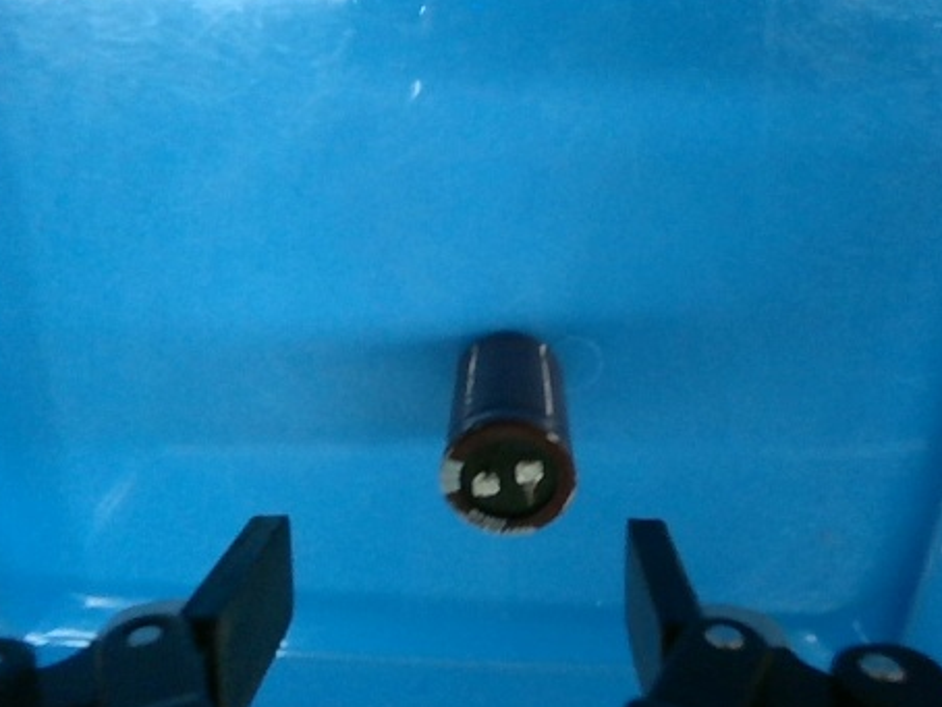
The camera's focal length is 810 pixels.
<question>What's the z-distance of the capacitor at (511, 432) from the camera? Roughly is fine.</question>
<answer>0.17 m</answer>
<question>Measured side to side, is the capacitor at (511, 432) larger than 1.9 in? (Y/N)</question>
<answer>N</answer>
